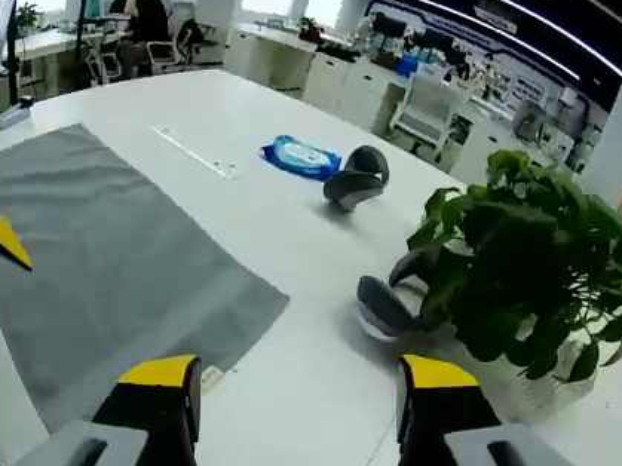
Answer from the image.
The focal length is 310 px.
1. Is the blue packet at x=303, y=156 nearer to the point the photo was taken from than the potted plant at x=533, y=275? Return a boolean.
false
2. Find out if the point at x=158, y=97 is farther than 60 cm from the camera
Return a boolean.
true
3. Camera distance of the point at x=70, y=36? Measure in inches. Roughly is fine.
62 in
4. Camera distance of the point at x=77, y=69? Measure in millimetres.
1609 mm
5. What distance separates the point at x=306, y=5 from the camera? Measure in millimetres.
5347 mm
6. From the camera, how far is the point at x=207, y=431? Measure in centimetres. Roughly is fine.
25 cm
